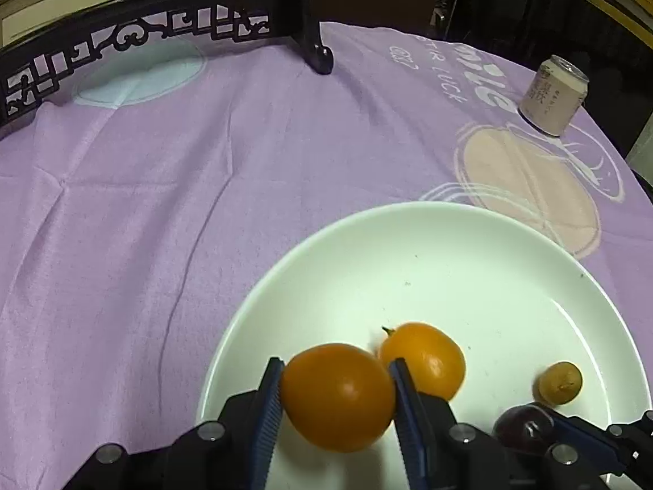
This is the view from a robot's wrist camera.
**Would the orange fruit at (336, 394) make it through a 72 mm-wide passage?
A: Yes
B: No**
A

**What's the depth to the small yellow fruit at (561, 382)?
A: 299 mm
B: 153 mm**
B

